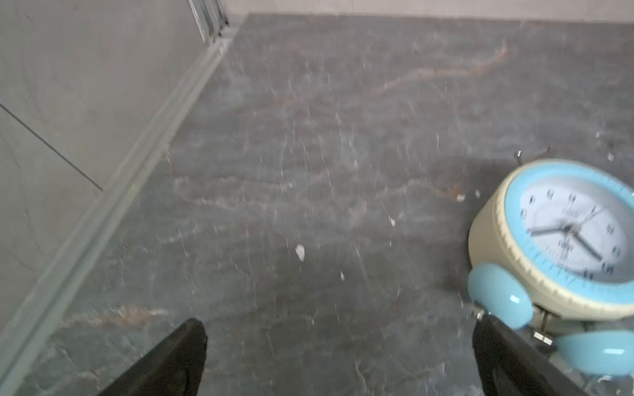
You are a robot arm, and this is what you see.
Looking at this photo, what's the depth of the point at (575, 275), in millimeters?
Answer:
around 133mm
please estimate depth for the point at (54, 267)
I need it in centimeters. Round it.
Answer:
around 28cm
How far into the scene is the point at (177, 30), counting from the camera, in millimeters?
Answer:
around 383mm
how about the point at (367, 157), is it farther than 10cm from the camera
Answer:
yes
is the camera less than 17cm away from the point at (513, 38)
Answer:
no
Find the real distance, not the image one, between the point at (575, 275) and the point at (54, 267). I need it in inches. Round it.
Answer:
around 15in
